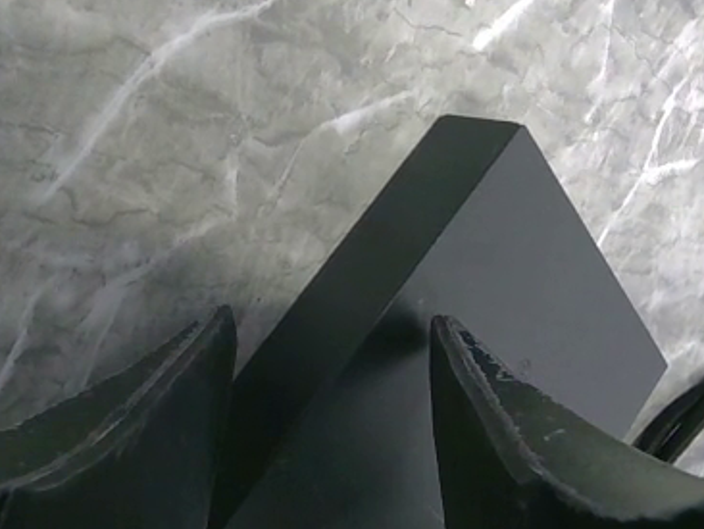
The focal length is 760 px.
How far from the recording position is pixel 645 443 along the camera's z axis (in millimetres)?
265

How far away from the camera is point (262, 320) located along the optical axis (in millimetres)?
160

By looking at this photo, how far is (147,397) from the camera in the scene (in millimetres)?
100

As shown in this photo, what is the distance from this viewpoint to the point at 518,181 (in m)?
0.16

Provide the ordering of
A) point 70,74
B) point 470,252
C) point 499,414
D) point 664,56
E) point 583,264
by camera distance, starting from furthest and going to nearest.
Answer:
point 664,56, point 583,264, point 470,252, point 70,74, point 499,414

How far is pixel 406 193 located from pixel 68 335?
75mm

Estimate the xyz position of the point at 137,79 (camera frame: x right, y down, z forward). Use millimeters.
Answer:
(-38, -33, 133)

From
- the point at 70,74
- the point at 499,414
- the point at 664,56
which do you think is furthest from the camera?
the point at 664,56

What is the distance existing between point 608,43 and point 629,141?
0.103 ft

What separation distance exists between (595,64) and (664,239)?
7.1cm

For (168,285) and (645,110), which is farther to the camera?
(645,110)

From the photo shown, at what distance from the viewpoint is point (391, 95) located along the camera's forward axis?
0.17m

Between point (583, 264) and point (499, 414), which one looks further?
point (583, 264)

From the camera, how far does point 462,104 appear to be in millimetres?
179

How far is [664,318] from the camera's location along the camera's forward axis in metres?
0.26

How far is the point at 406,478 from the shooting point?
162mm

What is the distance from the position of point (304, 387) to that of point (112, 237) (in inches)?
1.81

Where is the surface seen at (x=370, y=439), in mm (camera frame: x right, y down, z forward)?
(4, 35, 154)

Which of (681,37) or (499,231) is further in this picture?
(681,37)

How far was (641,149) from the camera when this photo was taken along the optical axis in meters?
0.23

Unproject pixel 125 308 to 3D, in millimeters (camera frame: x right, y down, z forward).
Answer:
(-42, 8, 141)

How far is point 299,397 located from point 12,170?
66 millimetres

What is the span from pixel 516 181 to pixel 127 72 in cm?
8.3
